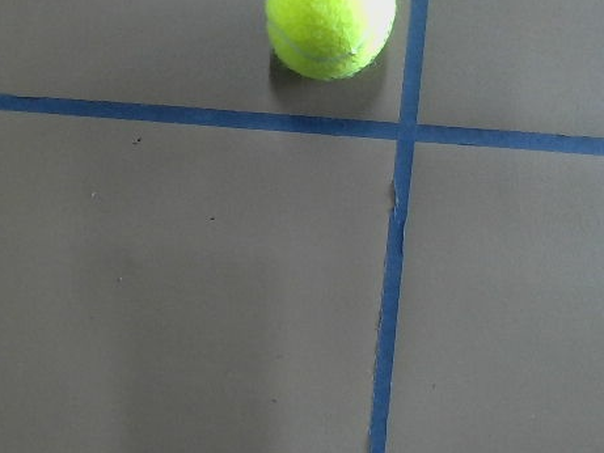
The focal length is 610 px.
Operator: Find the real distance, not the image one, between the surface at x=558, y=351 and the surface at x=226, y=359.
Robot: 19.4 cm
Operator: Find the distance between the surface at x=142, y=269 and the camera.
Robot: 36.3 cm
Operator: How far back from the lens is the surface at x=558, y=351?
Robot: 34.8 cm
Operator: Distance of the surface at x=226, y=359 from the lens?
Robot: 35.9 cm
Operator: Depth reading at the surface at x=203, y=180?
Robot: 36.2 cm
